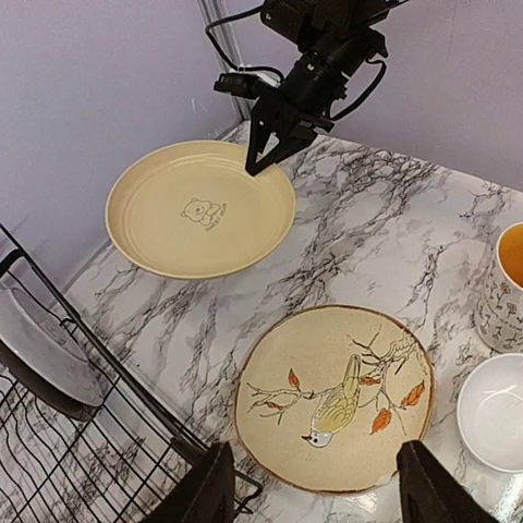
distance from fingertips to the grey plate at (27, 339) in meters? Round it.
0.33 meters.
